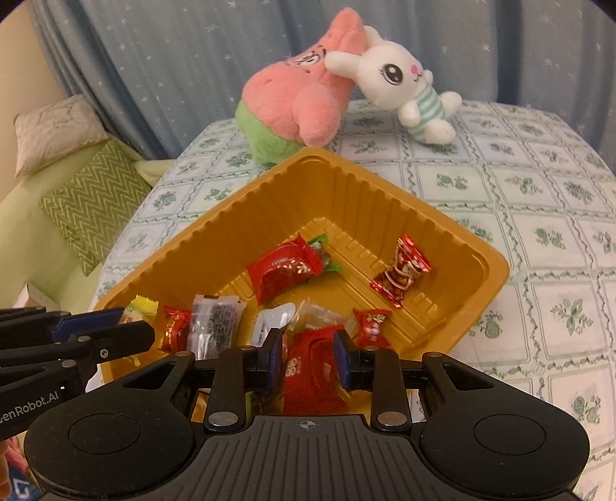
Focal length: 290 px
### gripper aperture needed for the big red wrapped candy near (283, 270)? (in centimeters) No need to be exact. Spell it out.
Four centimetres

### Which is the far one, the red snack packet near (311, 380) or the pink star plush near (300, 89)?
The pink star plush

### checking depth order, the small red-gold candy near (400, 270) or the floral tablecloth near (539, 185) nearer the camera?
The small red-gold candy

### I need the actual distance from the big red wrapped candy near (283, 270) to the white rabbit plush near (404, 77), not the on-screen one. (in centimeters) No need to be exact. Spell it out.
Twenty-eight centimetres

